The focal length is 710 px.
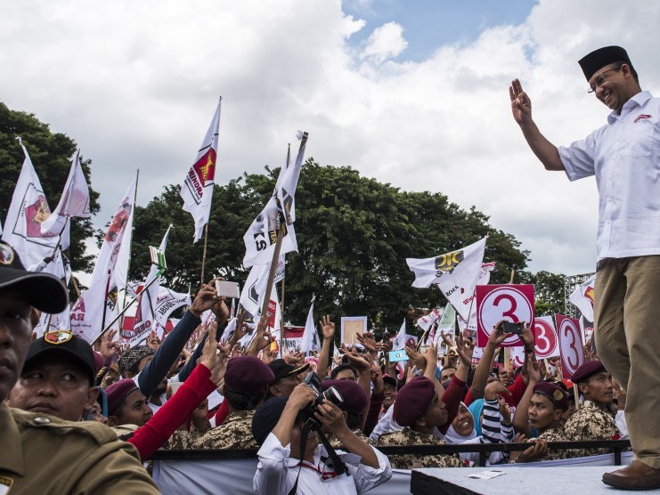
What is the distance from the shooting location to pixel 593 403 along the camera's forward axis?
5663mm

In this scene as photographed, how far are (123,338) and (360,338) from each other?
27.9 feet

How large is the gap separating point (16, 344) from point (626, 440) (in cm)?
478

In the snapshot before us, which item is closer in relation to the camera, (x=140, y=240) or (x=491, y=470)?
(x=491, y=470)

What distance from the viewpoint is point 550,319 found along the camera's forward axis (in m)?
11.6

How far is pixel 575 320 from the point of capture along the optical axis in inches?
427

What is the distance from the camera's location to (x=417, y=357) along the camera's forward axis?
707cm

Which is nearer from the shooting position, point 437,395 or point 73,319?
point 437,395

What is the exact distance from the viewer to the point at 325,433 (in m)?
3.97

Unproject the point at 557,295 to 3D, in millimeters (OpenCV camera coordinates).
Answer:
(18792, 3944, 58552)

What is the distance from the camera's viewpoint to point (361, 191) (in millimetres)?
38162

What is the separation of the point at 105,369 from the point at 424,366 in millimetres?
2962

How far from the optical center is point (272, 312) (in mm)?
16967

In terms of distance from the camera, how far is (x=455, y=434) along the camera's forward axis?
592cm

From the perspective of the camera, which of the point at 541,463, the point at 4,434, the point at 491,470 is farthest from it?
the point at 541,463

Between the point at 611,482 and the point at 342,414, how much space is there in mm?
1392

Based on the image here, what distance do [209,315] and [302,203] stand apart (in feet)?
77.7

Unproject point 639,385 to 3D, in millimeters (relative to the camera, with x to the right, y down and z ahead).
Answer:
(1377, 612, 3138)

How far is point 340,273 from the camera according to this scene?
36590 millimetres

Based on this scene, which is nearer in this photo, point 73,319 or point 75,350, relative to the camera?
point 75,350

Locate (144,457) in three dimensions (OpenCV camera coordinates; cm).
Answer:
(-89, 101, 345)

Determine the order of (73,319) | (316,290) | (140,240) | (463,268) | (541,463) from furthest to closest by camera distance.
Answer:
(140,240), (316,290), (463,268), (73,319), (541,463)

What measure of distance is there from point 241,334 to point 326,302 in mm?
29322
